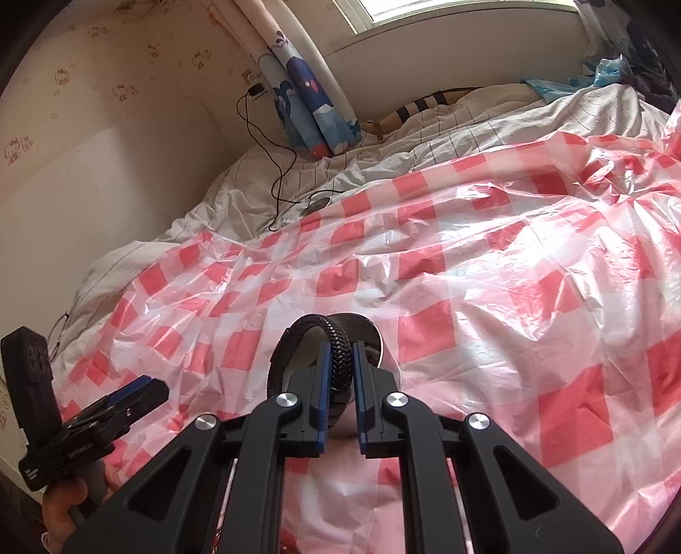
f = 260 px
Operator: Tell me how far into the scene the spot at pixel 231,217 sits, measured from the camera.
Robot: 69.0 cm
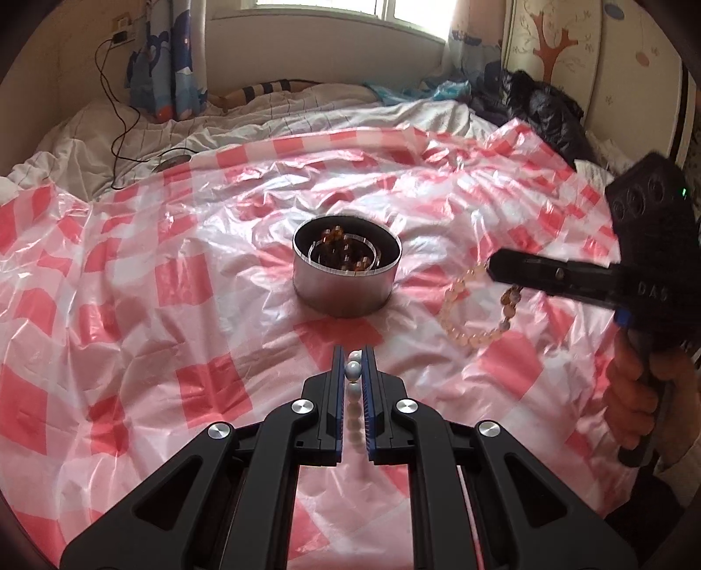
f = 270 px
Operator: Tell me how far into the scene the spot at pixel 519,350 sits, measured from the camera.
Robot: 20.0 cm
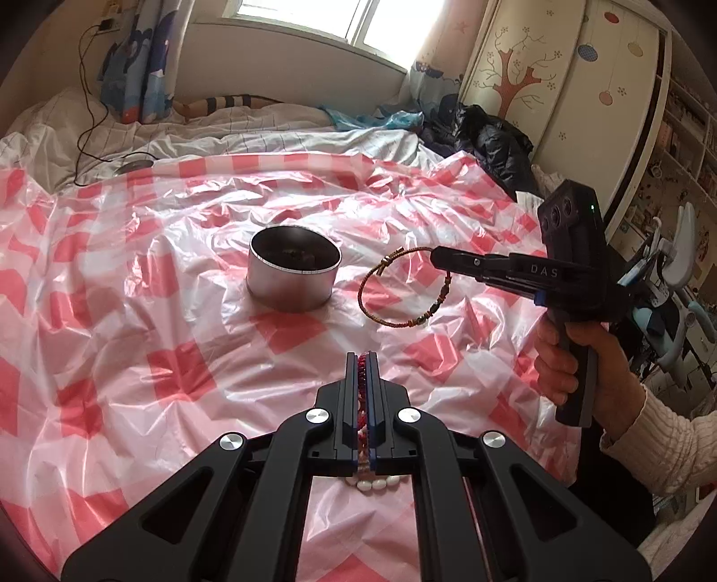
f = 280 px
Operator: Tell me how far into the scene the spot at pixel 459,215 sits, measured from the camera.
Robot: 58.7 cm
